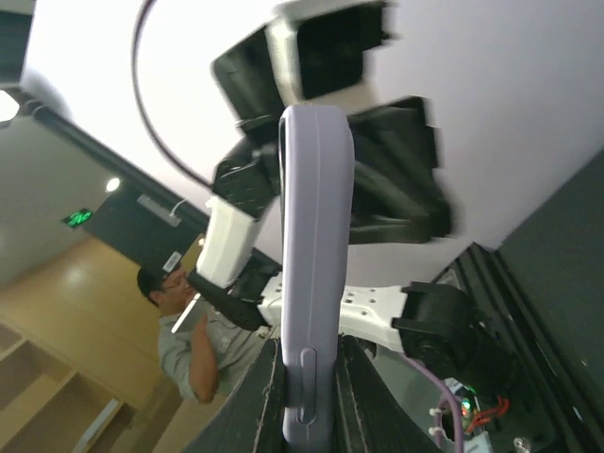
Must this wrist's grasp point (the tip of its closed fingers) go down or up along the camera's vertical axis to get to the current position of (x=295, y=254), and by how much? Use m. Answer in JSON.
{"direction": "up", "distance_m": 0.028}

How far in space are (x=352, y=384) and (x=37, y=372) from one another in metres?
4.188

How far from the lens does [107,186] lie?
150.56 inches

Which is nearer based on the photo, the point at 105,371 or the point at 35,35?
the point at 35,35

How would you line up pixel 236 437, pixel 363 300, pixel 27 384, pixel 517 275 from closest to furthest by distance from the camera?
pixel 236 437, pixel 363 300, pixel 517 275, pixel 27 384

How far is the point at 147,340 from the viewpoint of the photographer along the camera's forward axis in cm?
355.3

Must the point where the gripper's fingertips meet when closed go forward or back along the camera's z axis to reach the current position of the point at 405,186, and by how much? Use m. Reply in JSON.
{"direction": "forward", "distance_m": 0.072}

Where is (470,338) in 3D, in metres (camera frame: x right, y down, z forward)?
(0.185, 0.119, 0.393)

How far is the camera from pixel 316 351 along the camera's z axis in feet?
0.250

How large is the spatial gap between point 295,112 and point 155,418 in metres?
3.895

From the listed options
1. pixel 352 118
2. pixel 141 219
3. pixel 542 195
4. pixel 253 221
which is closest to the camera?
pixel 352 118

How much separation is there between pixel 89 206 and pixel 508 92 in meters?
4.099

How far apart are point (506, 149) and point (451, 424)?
444mm

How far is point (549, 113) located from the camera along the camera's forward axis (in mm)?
588

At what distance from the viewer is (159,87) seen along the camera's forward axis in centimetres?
67.8

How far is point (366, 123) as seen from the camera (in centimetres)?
19.9

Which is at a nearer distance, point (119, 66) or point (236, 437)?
point (236, 437)

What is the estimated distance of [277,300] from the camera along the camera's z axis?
0.494 m

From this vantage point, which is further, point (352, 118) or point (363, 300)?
point (363, 300)

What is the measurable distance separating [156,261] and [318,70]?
32.77 inches

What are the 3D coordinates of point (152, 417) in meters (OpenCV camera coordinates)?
(-1.315, 1.714, 3.302)

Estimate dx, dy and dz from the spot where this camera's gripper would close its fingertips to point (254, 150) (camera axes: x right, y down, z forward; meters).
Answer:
(-0.041, -0.100, 0.227)

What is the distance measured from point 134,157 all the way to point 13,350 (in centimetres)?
353.5

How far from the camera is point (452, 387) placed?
504mm

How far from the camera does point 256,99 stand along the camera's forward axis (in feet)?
0.921

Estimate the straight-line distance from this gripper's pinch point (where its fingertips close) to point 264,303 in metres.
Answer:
0.412

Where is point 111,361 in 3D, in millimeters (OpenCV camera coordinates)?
(-1737, 1252, 3412)
